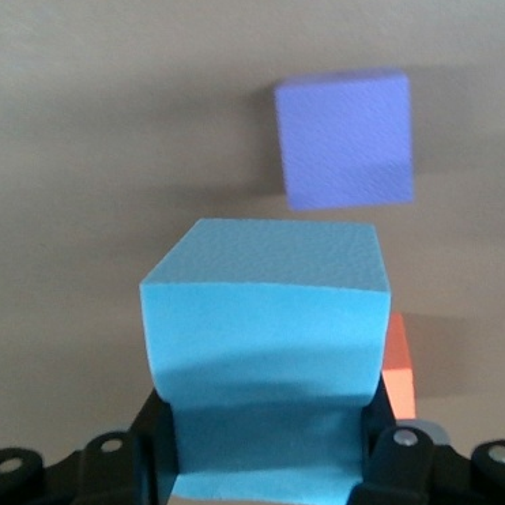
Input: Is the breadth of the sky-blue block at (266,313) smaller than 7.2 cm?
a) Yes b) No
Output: a)
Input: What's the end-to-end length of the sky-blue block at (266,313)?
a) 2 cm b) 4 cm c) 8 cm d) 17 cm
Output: c)
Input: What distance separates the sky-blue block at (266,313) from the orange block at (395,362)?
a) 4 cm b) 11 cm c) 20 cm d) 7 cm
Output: c)
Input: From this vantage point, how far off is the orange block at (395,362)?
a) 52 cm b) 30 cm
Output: b)
